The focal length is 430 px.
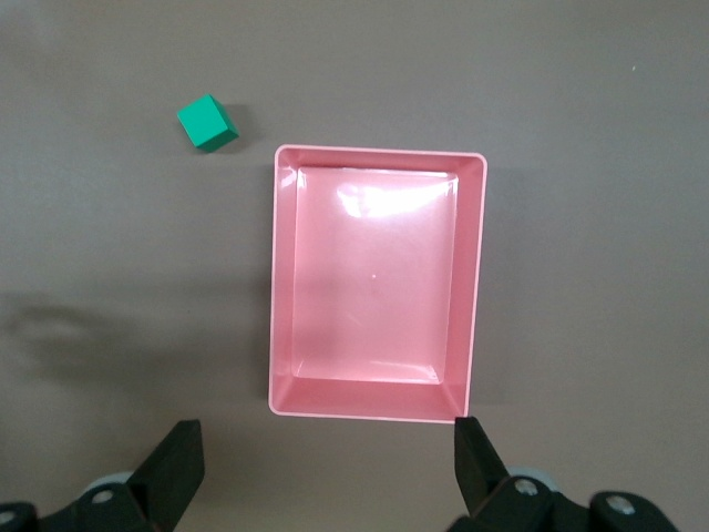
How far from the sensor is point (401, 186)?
1.916ft

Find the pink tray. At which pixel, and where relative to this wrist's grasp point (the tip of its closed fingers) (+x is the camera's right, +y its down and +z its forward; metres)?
[454, 278], offset (0.144, -0.045, 0.421)

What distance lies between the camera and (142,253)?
60.4 centimetres

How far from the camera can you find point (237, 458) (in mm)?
636

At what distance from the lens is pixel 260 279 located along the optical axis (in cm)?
60.4

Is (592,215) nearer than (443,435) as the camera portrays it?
Yes

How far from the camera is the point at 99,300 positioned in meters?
0.61

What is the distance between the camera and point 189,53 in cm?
57.1

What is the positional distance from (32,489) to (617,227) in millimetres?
940

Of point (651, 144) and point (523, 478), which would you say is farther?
point (651, 144)

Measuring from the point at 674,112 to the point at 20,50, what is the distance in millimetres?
881

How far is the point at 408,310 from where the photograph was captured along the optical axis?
1.980 ft

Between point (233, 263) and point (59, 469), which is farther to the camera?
point (59, 469)

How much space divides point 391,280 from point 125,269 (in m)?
0.38

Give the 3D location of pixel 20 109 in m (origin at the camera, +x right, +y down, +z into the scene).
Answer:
(-0.463, -0.218, 0.585)

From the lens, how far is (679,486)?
2.045 ft

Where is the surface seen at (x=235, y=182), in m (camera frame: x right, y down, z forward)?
(-0.167, -0.118, 0.590)

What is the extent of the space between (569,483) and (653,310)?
0.916 feet
